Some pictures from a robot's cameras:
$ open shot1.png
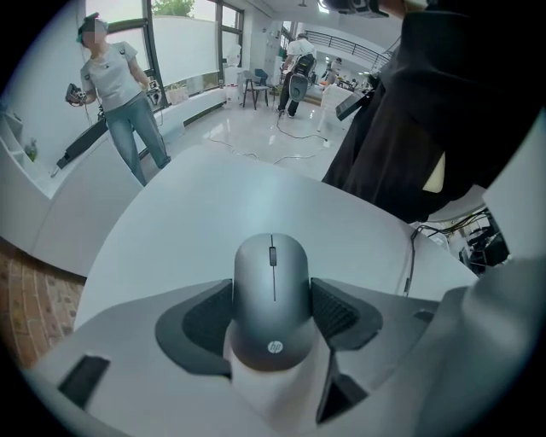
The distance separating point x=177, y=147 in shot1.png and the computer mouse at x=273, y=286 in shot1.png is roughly 7.1 feet.
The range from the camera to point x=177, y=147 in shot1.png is 4.7 feet.
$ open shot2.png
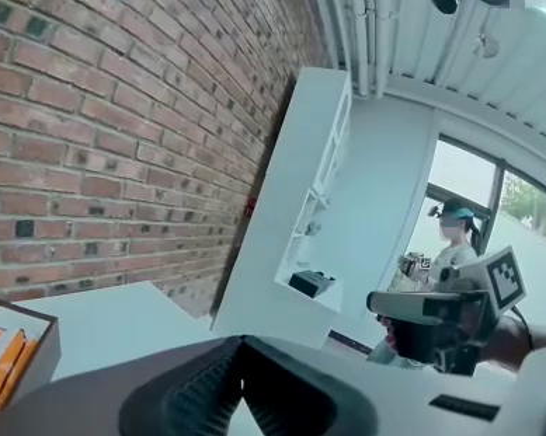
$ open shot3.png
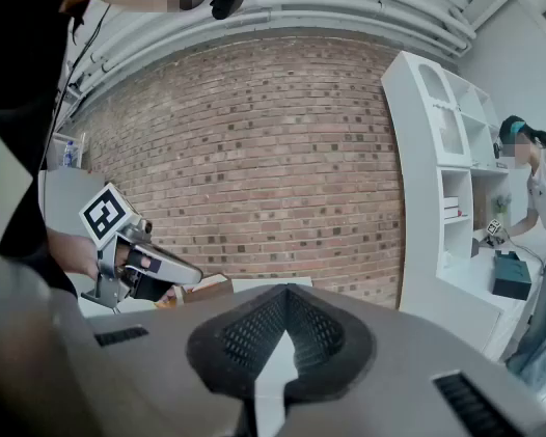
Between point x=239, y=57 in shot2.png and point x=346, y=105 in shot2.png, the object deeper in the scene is point x=346, y=105 in shot2.png.
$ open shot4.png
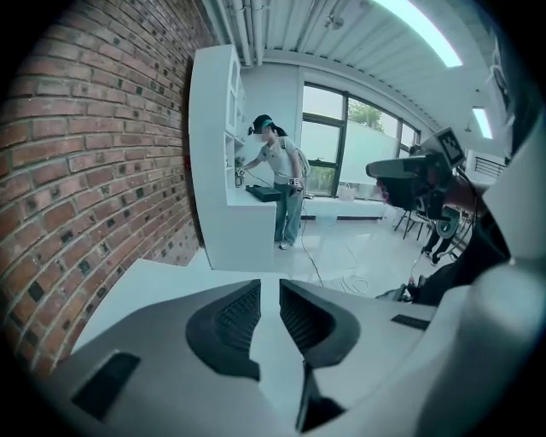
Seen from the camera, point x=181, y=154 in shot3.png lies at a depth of 2.9 feet.
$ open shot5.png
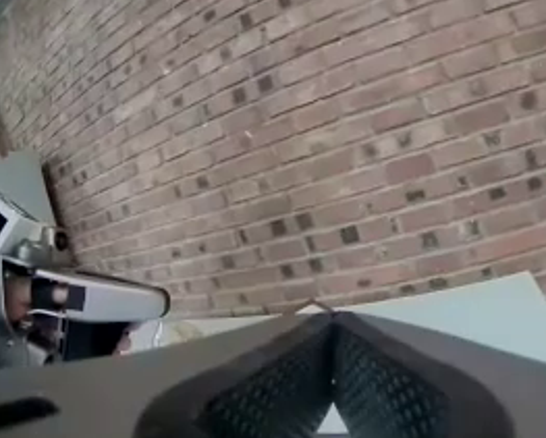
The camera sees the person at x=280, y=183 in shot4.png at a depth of 4.6 feet.
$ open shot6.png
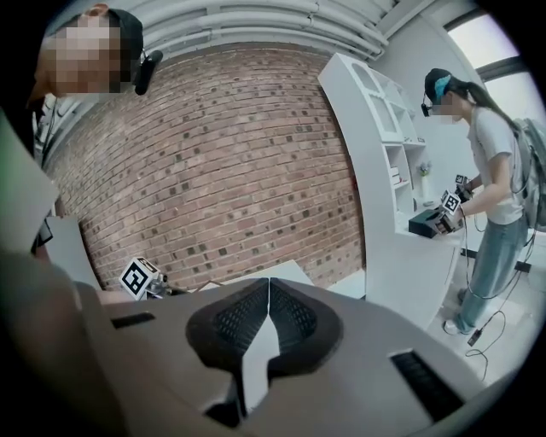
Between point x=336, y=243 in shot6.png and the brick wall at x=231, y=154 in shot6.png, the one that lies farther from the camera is point x=336, y=243 in shot6.png.
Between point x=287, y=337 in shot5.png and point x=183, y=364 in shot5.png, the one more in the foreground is point x=183, y=364 in shot5.png.
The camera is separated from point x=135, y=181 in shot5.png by 3.4 feet.
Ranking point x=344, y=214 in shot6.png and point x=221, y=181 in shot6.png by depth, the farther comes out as point x=344, y=214 in shot6.png.
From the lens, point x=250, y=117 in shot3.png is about 2.7 feet away.
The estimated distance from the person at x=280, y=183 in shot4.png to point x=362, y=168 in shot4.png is 7.6 feet.
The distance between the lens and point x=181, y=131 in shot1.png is 5.4 feet.
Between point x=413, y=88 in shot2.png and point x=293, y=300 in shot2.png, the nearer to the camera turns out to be point x=293, y=300 in shot2.png.
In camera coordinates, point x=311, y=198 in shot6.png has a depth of 2.6 feet.
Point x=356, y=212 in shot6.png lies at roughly 2.8 feet from the camera.
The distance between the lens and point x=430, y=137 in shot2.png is 6.7 feet.
